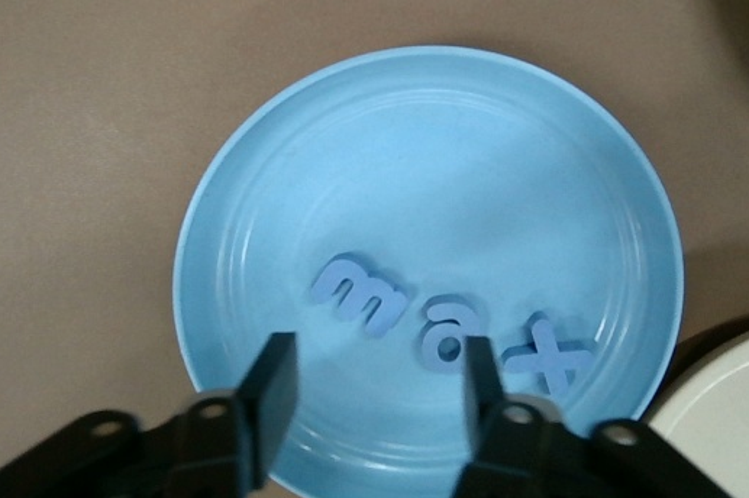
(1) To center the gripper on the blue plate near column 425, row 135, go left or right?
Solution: I'd say right.
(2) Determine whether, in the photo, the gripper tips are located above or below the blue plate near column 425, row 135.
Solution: The gripper tips appear below the blue plate near column 425, row 135 in the photo.
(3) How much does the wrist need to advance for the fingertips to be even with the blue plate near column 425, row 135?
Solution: That'd be 7 cm.
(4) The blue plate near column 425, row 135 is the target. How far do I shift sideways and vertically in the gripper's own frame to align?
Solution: Shift 1 cm right and 7 cm up.
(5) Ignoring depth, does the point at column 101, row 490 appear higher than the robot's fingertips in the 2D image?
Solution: No.
